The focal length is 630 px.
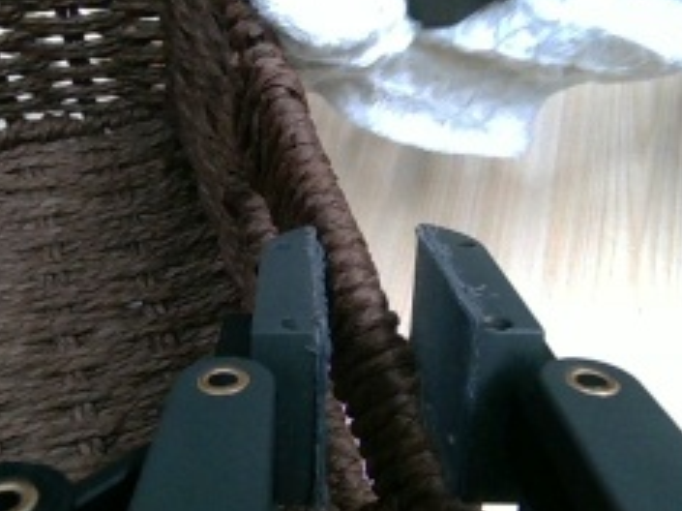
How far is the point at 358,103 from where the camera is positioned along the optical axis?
16.2cm

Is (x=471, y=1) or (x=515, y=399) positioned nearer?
(x=515, y=399)

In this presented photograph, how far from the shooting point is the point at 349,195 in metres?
0.26

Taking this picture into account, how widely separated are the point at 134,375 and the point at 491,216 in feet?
0.50

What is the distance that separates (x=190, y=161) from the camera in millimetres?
227

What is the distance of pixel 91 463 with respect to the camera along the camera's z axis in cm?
18.8

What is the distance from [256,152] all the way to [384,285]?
11.3 centimetres

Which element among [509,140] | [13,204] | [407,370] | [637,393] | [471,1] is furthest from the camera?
[13,204]

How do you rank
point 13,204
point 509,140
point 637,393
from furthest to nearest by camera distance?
point 13,204 → point 509,140 → point 637,393

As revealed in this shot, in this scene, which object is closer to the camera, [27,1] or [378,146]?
[27,1]

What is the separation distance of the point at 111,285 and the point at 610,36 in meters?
0.17

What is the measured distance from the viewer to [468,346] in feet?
0.25

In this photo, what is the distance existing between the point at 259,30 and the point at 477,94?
0.07 meters

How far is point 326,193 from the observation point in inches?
4.26

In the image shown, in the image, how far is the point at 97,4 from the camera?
0.20 metres

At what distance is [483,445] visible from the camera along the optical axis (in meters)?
0.08

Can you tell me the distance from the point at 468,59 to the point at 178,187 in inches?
4.94

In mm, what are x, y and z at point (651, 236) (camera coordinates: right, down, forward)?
(131, -8, 272)

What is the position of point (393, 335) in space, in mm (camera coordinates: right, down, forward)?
(8, 12, 97)

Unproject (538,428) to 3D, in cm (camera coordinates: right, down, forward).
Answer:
(2.1, 1.9, 7.0)

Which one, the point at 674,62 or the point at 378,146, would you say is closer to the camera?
the point at 674,62

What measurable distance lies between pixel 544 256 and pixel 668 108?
0.387ft

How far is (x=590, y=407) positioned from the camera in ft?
0.22
